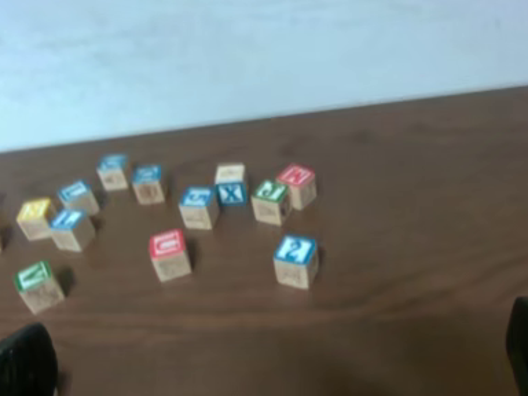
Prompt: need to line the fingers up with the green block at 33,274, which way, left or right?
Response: left

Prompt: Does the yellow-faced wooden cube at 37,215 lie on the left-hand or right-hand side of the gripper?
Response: left

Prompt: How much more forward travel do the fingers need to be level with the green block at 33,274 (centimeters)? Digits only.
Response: 25.6

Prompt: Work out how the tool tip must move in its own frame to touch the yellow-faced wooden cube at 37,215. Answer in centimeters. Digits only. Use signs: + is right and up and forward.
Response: [-24.3, -14.9, 34.0]

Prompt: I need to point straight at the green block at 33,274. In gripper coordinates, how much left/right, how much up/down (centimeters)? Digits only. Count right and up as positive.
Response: [-21.0, -16.4]

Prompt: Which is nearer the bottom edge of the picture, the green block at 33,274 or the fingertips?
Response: the fingertips

